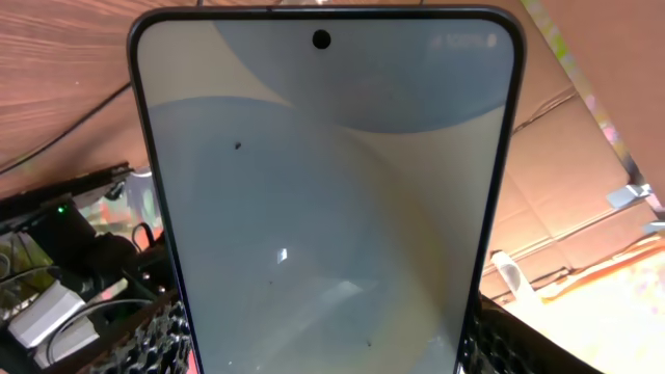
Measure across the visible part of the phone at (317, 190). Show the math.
True size ≈ 7.7 cm
Edge pixels: (157, 190), (498, 190)
Size in the image = 498 - 157 = 341 px
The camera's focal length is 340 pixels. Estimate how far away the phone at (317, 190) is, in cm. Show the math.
Distance = focal length * true size / size in the image = 340 * 7.7 / 341 = 7.7 cm
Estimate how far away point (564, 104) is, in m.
0.769
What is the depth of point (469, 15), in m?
0.060
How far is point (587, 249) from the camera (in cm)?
86.1
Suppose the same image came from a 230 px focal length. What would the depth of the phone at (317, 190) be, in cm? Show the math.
Distance = focal length * true size / size in the image = 230 * 7.7 / 341 = 5.2 cm
